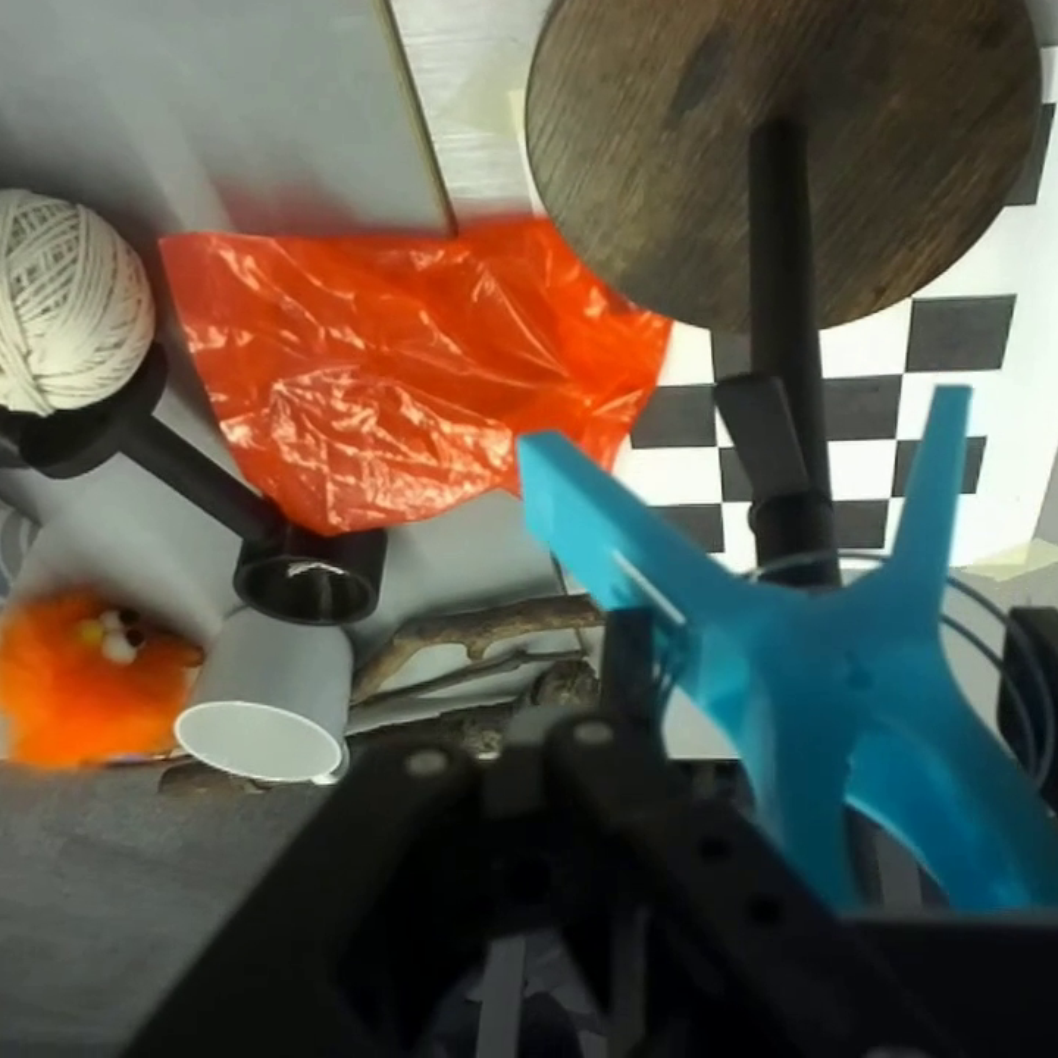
If you covered the half of the photo that does show the tape at (1021,560), which half would stay visible, left or right?
left

If you stood behind the camera looking the way it points, which hand would be on the side of the tape at (1021,560): left or right?
right

